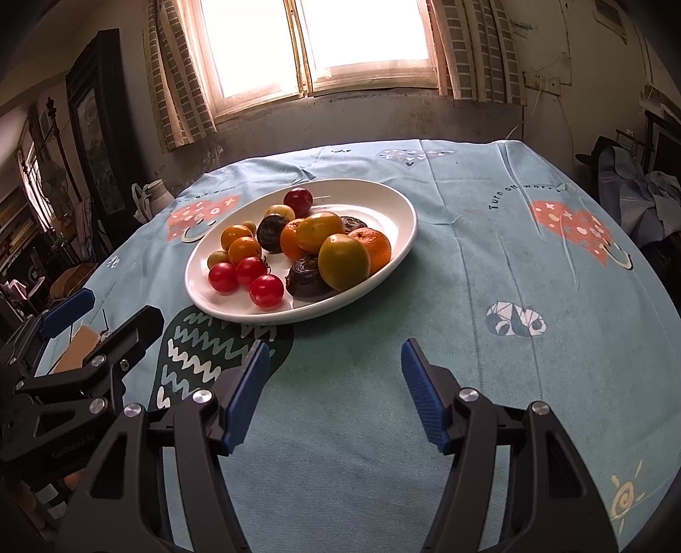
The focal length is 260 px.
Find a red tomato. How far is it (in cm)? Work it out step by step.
Pixel: (266, 292)
Endpoints: (249, 290), (283, 290)
Apparent size = 283 − 249 = 34 px
Actual size ≈ 2.9 cm
Depth = focal length × actual size ÷ apparent size = 260 × 2.9 ÷ 34 = 22.2 cm
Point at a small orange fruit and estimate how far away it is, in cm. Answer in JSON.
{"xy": [374, 240], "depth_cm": 21.3}
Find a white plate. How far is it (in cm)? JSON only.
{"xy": [386, 212], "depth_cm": 29.2}
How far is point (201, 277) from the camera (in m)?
0.258
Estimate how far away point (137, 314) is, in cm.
10.0
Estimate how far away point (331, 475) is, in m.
0.118
